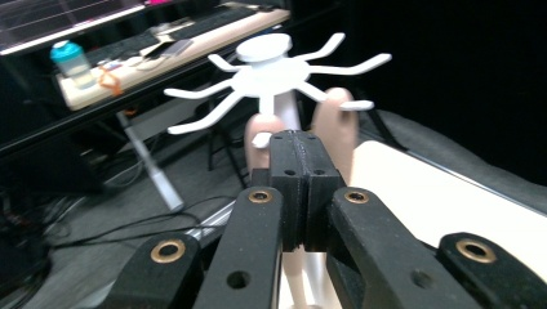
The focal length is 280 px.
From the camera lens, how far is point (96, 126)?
1764 mm

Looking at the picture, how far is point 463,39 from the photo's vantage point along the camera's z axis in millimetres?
1068

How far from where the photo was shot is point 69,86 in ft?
3.504

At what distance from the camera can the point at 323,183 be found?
0.086 m

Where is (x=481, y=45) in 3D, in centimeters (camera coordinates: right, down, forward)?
(77.3, -40.5, 102.8)

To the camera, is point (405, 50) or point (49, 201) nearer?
point (405, 50)

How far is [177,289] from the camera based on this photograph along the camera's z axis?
0.164 ft

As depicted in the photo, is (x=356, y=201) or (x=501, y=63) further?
(x=501, y=63)

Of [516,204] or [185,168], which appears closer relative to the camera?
[516,204]

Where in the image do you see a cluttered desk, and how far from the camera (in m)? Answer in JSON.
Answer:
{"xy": [160, 44], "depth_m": 1.254}

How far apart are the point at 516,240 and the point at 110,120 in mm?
1853

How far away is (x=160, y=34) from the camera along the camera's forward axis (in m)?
1.363

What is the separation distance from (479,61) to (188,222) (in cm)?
145.9

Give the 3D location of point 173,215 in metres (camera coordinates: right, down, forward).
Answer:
(-0.528, 0.324, 1.481)

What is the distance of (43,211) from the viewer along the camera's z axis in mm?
1628

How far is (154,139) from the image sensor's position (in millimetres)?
1976

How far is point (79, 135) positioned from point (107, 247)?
849mm

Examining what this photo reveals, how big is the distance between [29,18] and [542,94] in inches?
78.82
